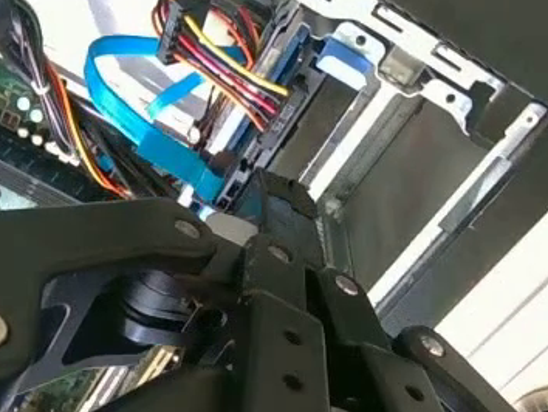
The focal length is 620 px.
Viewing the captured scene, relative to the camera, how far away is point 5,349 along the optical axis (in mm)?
70

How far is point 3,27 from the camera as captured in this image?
0.865 ft

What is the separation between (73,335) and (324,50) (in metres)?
0.134

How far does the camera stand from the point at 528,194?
206 mm

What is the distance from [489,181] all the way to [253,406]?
15.6cm

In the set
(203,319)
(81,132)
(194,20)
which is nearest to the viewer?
(203,319)

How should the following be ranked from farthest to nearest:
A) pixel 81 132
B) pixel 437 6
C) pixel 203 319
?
pixel 81 132
pixel 437 6
pixel 203 319

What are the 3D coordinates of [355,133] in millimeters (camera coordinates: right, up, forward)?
(28, 25, 219)

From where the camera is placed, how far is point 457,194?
214 millimetres

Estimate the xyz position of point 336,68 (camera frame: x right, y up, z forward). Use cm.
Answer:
(2.0, 4.4, 20.1)

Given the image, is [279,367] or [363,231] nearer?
[279,367]

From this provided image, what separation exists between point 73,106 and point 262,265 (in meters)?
0.227

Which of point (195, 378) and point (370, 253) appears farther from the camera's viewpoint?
point (370, 253)

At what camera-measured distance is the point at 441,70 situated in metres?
0.195

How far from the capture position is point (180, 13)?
0.658ft

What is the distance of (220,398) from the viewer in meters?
0.084

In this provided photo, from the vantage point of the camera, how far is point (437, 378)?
11.5 centimetres

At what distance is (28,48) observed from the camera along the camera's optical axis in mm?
287

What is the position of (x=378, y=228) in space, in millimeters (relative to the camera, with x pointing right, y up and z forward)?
(55, -12, 328)

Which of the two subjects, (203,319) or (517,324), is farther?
(517,324)

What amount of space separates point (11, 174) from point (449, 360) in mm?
308

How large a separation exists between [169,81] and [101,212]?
27.5 cm

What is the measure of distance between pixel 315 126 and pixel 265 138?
0.060 feet
